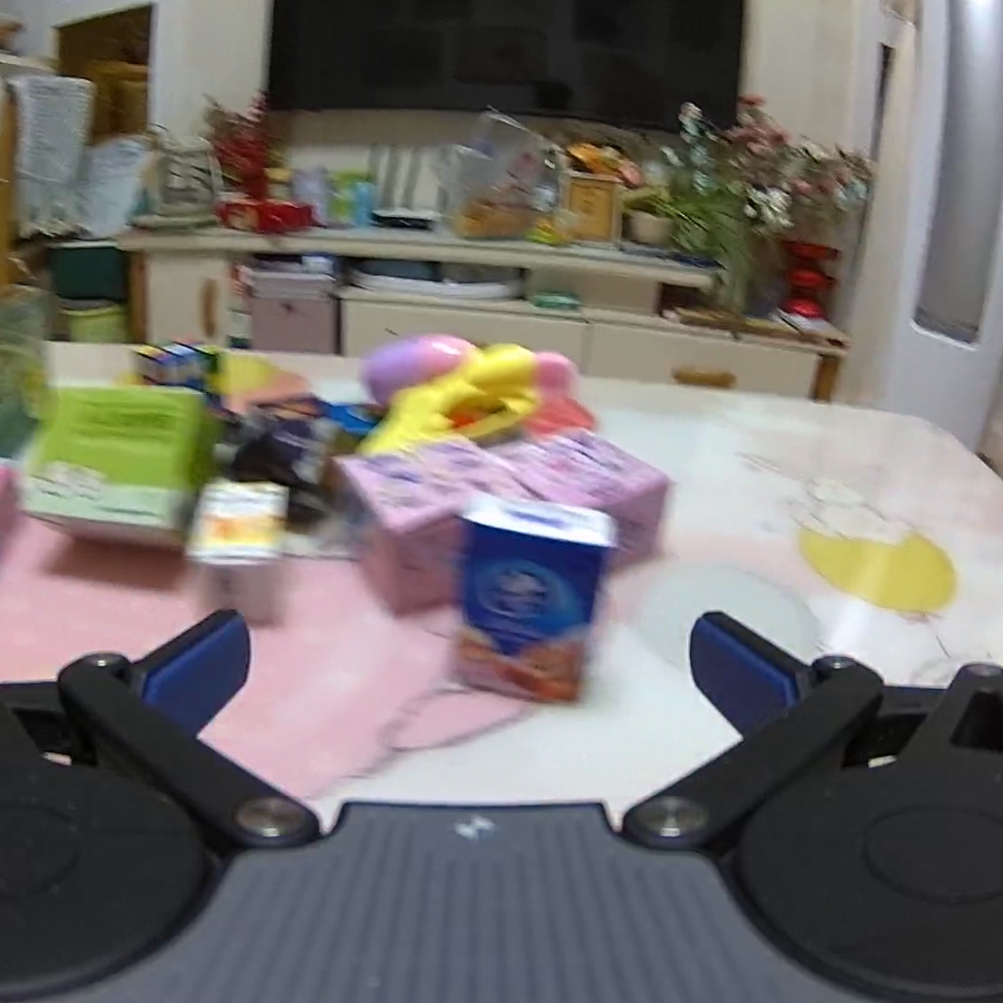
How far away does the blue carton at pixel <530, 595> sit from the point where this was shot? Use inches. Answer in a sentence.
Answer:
Along the camera's viewing axis, the blue carton at pixel <530, 595> is 9.1 inches out.
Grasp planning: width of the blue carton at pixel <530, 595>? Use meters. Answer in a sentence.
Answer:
The blue carton at pixel <530, 595> has a width of 0.050 meters.
